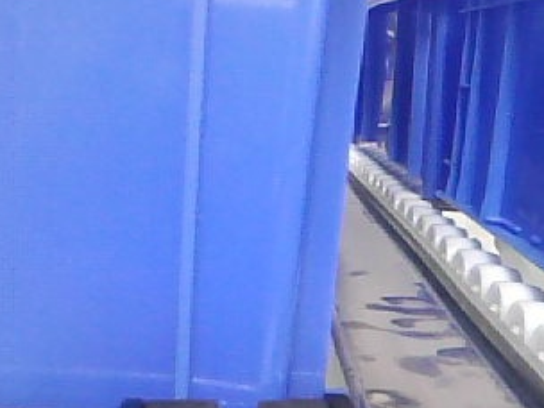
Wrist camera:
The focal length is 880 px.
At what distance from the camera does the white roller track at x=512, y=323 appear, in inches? 16.3 inches
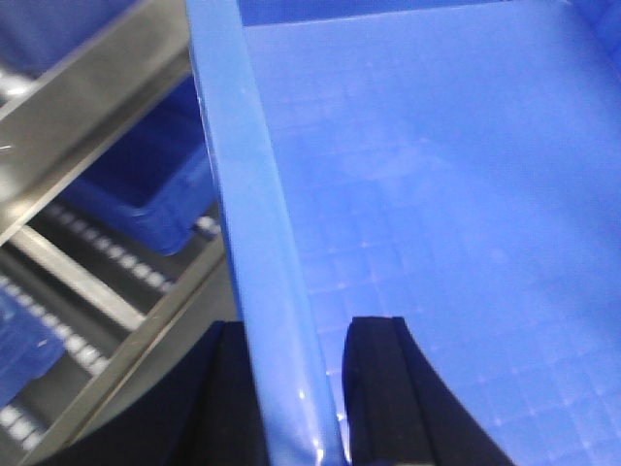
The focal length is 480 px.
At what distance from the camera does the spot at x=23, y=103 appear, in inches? 14.8 inches
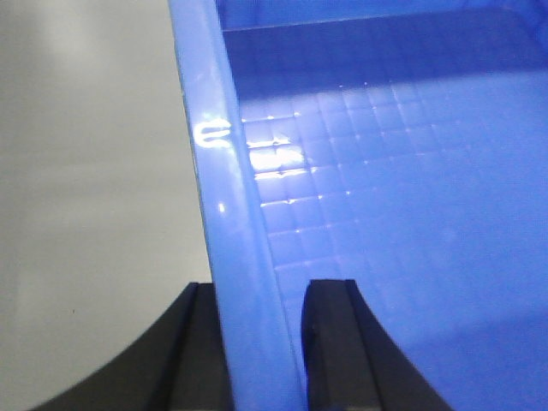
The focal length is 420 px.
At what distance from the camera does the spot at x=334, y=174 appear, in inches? 11.2 inches
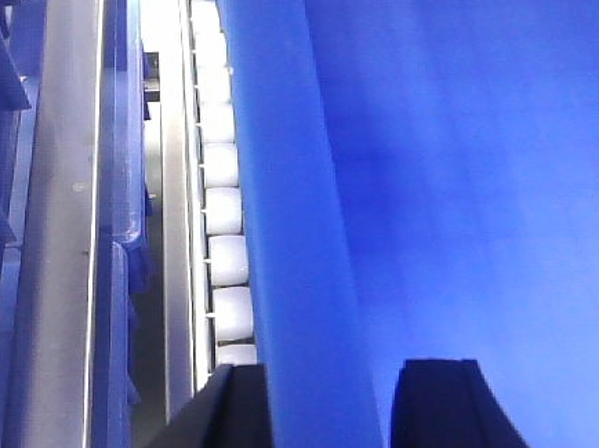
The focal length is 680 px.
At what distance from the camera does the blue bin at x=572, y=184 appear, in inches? 11.9 inches
